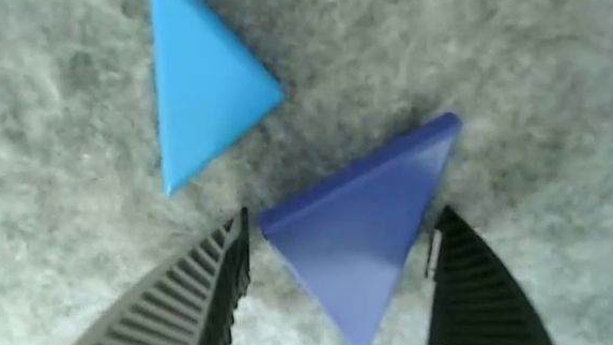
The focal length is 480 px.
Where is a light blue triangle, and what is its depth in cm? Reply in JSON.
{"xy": [214, 89], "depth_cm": 9.5}
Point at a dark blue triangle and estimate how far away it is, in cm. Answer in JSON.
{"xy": [346, 235], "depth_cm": 11.0}
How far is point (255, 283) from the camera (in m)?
0.124
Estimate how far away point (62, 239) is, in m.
0.117
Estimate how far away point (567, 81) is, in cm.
10.5
